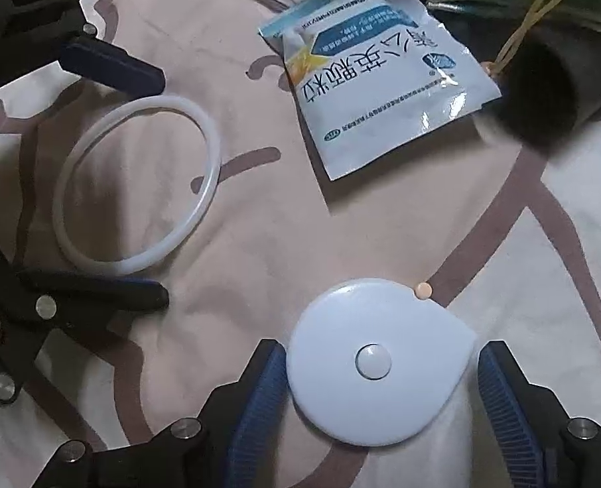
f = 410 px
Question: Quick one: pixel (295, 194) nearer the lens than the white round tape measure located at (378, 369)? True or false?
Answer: false

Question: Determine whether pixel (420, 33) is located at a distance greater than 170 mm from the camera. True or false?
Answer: false

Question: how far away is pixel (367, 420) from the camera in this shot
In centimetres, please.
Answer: 10.8 cm or so.

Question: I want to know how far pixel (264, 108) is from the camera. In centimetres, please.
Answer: That's 14.4 cm.

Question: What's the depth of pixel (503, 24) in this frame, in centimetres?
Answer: Pixel (503, 24) sits about 12.5 cm away.

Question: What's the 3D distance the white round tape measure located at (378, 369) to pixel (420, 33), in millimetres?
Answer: Around 115 mm.

